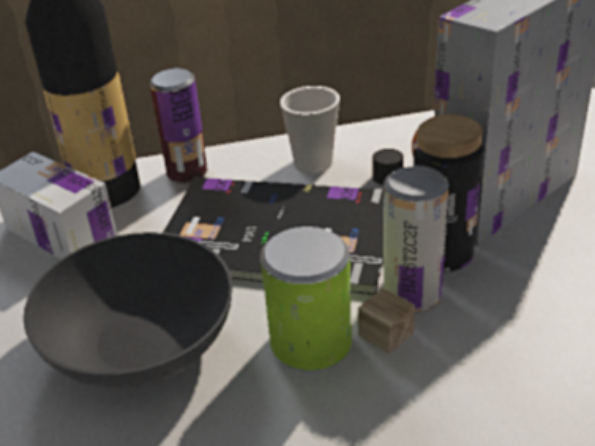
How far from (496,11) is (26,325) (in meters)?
0.503

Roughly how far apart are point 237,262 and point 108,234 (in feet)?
0.535

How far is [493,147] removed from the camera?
2.556 ft

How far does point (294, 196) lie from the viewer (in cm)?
91.1

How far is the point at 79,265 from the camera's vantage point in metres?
0.775

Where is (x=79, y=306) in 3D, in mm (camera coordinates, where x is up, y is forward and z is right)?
(-84, 766, -215)

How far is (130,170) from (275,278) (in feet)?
1.151

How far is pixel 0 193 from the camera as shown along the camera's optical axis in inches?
34.28

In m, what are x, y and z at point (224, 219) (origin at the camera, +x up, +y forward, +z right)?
(0.004, 0.881, -0.080)

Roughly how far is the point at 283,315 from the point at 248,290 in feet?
0.436

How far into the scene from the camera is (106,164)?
0.902 metres

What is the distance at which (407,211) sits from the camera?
2.274 feet

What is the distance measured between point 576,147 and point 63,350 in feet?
1.900

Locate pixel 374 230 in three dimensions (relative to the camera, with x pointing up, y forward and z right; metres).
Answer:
(-0.008, 0.850, 0.079)

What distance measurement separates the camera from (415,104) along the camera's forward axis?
147.6cm

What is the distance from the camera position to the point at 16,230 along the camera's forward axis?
897 mm

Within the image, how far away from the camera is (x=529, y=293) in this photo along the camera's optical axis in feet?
2.557
